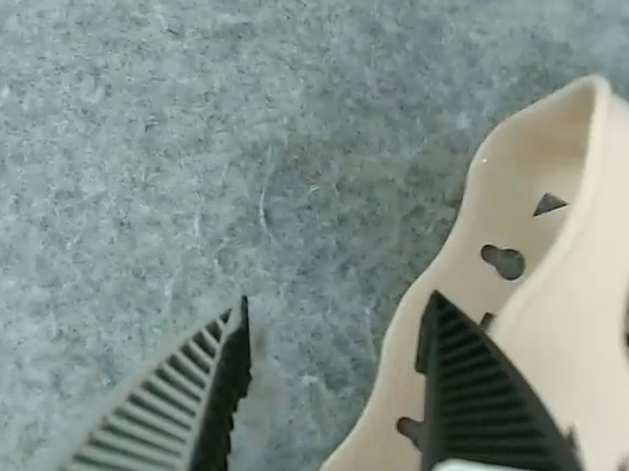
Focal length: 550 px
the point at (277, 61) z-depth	19.4 cm.
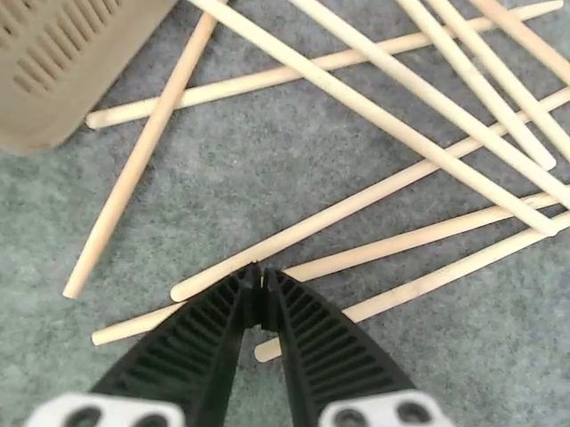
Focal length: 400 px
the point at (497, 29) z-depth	16.7 cm.
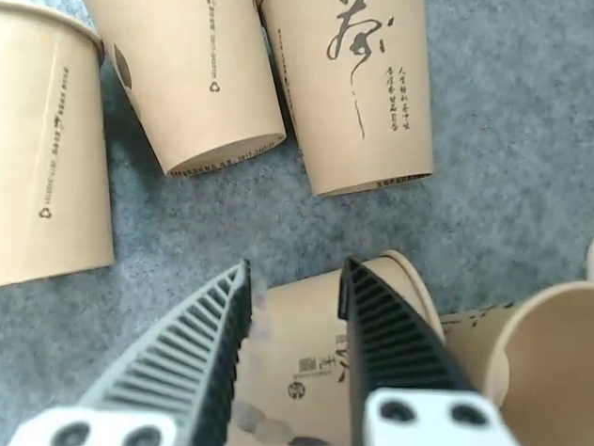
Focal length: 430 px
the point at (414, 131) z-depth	15.4 cm.
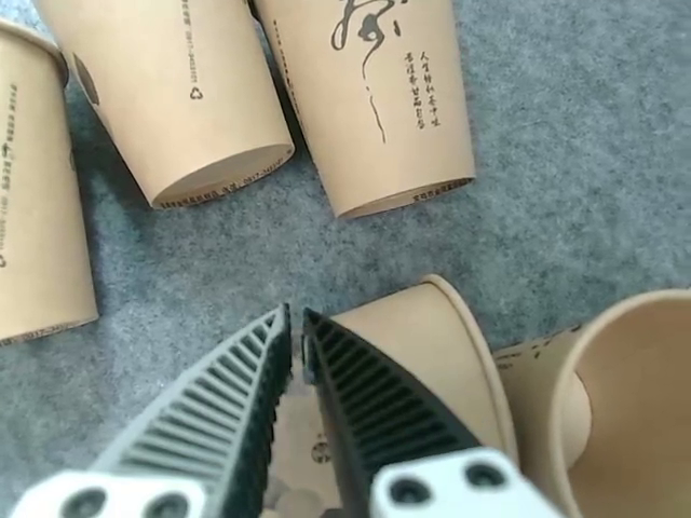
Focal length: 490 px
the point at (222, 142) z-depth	13.1 cm.
